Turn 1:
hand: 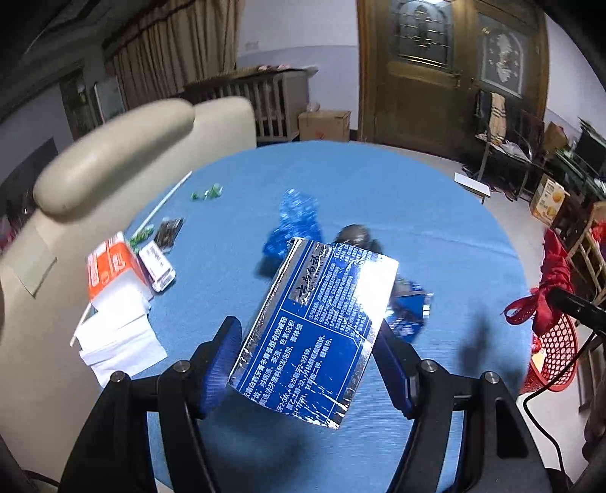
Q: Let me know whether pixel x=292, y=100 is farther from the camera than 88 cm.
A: Yep
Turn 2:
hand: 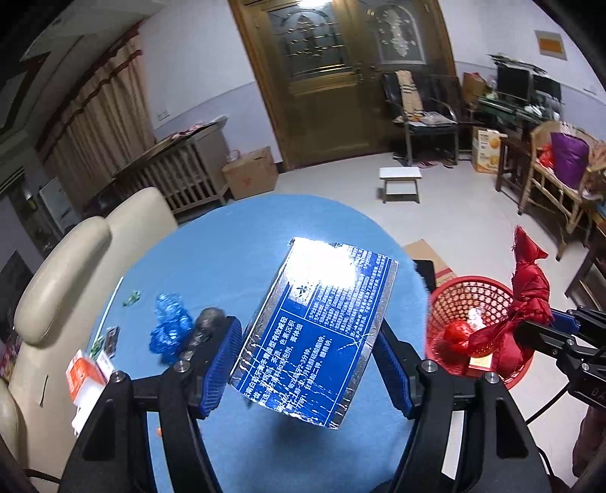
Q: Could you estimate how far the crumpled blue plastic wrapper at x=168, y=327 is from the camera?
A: 34.1 cm
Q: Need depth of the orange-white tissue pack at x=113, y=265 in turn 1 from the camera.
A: 25.6 cm
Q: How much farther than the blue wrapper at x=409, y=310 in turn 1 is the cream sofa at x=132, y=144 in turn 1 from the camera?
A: 15.1 cm
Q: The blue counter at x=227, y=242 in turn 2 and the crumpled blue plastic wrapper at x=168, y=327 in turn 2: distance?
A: 30.1 cm
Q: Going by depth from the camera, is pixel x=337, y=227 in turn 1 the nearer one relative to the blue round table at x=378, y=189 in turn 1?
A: Yep
